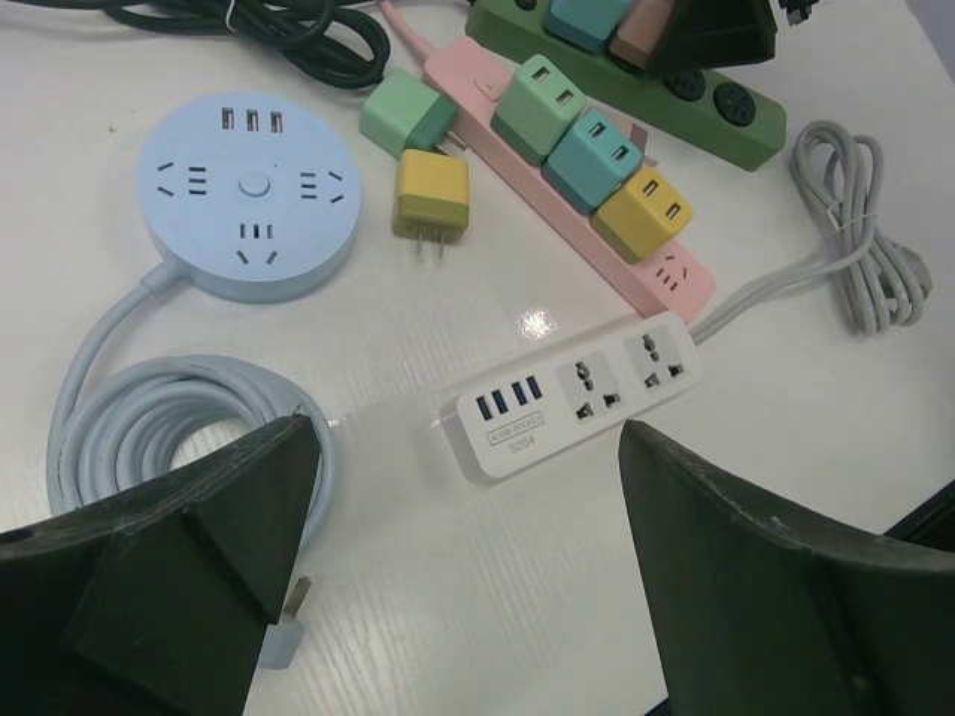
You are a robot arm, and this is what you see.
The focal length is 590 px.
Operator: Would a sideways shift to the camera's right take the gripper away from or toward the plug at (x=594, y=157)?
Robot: toward
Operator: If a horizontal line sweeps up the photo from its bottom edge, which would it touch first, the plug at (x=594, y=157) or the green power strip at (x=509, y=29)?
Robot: the plug
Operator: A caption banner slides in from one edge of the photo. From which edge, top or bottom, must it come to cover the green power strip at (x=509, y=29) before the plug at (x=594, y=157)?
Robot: top
